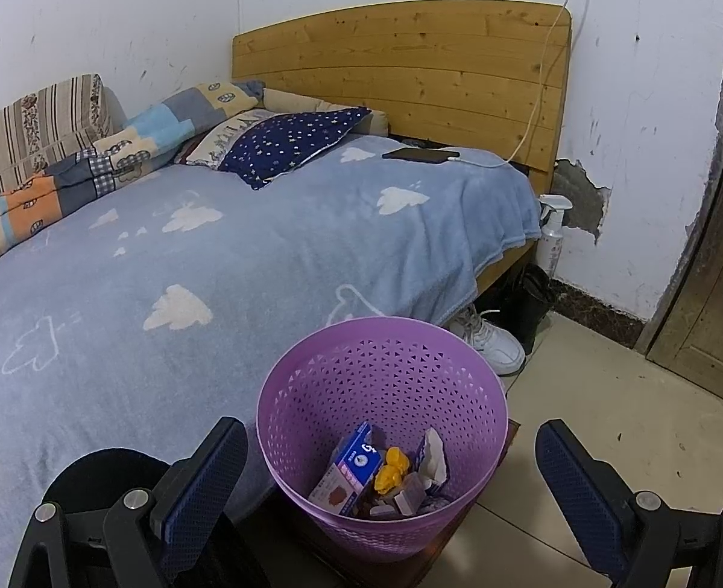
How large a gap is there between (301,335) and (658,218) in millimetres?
775

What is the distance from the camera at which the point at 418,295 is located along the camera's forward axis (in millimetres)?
481

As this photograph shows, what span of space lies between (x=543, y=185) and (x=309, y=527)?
79.6 cm

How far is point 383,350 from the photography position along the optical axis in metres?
0.388

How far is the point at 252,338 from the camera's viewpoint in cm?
38.3

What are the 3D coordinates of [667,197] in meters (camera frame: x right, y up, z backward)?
(0.646, 0.222, -0.572)

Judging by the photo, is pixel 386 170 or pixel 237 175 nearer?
pixel 386 170

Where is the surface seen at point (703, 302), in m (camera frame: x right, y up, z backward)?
(0.778, -0.005, -0.576)

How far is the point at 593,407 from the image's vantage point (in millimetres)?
655

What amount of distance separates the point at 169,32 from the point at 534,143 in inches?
54.58

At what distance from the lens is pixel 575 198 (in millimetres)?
740

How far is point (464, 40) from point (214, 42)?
1109 millimetres

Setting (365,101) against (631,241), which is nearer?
(631,241)

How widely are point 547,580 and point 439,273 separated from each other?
20.30 inches

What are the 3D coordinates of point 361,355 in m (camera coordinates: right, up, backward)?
(0.000, -0.066, -0.392)

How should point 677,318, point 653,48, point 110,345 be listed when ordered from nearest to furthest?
1. point 110,345
2. point 653,48
3. point 677,318

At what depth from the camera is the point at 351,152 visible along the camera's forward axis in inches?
32.11

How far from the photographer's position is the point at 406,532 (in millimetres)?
224

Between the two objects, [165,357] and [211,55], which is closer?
[165,357]

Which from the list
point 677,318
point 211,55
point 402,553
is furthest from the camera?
point 211,55

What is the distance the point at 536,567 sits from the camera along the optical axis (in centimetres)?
41.1

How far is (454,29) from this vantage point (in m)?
0.682

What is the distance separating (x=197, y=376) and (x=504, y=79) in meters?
0.795
